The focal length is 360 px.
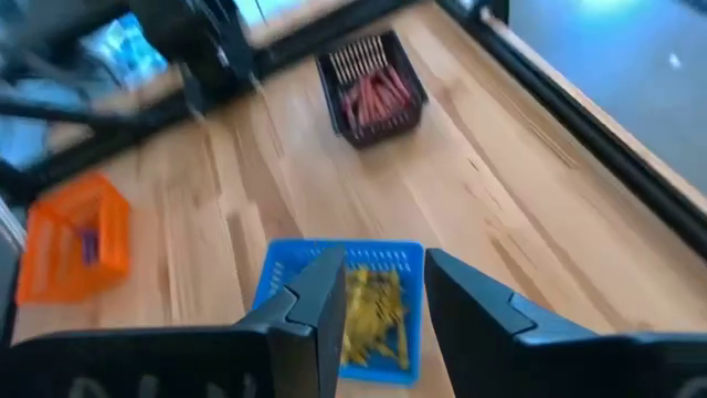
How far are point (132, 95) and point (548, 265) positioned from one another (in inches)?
28.69

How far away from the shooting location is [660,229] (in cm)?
32.1

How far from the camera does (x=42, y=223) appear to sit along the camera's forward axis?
482mm

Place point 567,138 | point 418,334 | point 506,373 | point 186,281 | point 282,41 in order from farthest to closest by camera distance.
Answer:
point 282,41
point 186,281
point 567,138
point 418,334
point 506,373

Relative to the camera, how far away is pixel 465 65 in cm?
47.9

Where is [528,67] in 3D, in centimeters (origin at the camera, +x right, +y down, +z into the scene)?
(20.7, -16.2, 43.7)

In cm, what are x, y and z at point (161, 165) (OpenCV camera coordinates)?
(-30.1, -5.3, 54.6)

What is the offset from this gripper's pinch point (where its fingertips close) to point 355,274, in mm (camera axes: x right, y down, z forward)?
(-14, 54, 243)

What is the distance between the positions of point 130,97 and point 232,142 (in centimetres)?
28.7

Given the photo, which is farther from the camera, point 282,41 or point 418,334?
point 282,41

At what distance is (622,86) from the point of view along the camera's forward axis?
4.469 feet

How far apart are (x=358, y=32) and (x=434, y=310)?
562 millimetres

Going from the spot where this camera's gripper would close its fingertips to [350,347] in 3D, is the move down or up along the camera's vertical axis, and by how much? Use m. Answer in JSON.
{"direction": "down", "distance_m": 0.115}

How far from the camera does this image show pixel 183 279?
0.434 metres

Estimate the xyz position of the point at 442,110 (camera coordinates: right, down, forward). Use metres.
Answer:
(0.105, -0.114, 0.453)

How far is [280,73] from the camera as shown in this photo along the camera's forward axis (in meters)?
0.577

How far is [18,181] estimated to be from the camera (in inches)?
22.31

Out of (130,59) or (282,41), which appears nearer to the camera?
(282,41)

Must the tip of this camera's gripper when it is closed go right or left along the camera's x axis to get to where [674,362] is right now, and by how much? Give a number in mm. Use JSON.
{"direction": "right", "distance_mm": 22}

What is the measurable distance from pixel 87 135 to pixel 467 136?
0.621 meters

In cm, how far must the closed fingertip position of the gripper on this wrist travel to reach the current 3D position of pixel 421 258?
21.9

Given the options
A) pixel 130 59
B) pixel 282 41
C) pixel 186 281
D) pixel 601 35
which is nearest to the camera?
pixel 186 281

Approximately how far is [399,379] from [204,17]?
49.3 cm

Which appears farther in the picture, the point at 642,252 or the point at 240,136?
the point at 240,136

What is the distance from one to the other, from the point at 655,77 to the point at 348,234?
1545 mm

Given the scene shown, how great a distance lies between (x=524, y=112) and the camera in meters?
0.419

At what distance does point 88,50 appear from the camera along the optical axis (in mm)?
782
